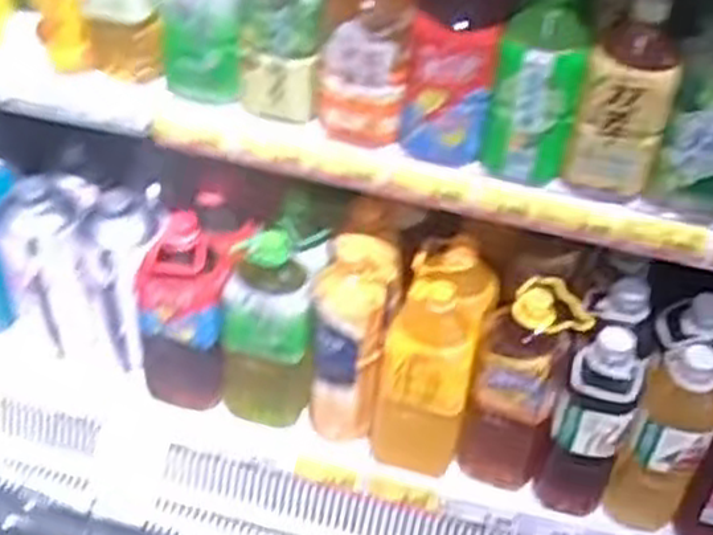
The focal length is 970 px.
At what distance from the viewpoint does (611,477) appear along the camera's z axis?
1164 millimetres

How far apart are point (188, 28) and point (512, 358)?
0.497 metres

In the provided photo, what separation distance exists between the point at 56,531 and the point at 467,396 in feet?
1.783

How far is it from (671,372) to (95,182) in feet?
2.520

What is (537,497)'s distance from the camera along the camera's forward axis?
119.6 cm

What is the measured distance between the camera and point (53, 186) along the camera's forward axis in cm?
126.3

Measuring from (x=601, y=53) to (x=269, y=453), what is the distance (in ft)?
2.141

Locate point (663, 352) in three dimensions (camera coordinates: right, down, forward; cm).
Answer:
(34.5, 9.6, 108.0)

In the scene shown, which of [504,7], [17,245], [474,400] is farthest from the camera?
[17,245]

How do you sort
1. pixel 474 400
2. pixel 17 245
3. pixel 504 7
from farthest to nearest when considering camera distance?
pixel 17 245 > pixel 474 400 > pixel 504 7

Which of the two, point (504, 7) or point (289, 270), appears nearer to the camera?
point (504, 7)

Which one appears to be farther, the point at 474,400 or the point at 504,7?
the point at 474,400

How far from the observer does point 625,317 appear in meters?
1.109

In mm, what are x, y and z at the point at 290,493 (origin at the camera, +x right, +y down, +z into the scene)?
(-85, 290, 1245)

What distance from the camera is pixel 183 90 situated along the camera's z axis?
1078 millimetres

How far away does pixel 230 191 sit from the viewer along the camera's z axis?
117.7 centimetres

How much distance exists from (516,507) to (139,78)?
0.682 meters

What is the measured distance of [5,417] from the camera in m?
1.291

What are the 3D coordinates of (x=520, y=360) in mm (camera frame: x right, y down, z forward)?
(182, 103, 1066)

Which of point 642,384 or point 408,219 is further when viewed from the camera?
point 408,219

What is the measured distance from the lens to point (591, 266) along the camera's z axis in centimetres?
115.8

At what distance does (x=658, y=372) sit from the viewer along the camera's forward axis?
3.476 feet

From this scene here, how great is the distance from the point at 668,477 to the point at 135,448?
67.1cm
